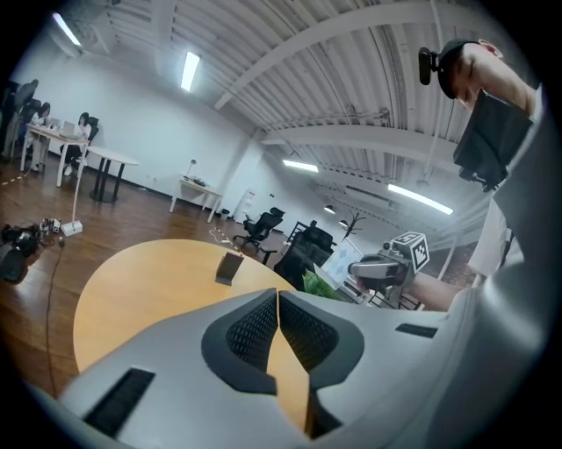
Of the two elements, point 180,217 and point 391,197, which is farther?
point 391,197

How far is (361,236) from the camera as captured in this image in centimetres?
461.5

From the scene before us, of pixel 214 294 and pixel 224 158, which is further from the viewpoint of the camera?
pixel 224 158

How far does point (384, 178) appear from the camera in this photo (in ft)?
8.924

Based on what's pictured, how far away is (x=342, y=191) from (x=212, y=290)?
17.532ft

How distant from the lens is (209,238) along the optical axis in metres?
2.347

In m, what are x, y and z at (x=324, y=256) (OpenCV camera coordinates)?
(0.513, 0.394, 1.350)

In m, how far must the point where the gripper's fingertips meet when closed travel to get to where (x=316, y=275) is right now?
0.459

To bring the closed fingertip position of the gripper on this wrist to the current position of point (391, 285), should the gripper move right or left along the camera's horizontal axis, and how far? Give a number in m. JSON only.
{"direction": "right", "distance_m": 0.243}

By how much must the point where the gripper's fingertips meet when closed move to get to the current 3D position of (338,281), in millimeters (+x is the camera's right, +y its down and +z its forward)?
(116, 70, 128)

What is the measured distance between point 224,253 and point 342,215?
4967 millimetres

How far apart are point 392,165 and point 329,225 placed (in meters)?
3.218

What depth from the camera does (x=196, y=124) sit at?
262.1cm

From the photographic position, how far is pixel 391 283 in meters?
0.219

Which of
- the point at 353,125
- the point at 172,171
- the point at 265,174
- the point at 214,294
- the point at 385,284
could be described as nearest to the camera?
the point at 385,284

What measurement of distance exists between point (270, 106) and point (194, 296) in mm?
3458

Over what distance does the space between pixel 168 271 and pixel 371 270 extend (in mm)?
685

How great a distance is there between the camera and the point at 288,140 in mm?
2961

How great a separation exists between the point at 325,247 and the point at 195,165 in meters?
3.664

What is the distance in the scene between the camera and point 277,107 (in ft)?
7.714

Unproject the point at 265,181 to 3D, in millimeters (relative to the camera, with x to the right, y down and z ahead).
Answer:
(-409, -1407, 4749)

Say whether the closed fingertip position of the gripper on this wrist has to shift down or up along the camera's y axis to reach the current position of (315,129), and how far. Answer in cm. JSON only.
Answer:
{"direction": "up", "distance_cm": 194.9}

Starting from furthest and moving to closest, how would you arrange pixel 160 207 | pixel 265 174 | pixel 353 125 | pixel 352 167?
pixel 265 174, pixel 352 167, pixel 160 207, pixel 353 125

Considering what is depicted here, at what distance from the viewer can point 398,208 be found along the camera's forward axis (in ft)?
10.412

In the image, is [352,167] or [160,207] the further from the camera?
[352,167]

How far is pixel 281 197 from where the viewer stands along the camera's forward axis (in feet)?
18.098

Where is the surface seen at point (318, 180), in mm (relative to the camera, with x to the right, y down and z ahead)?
(1707, -1645, 5182)
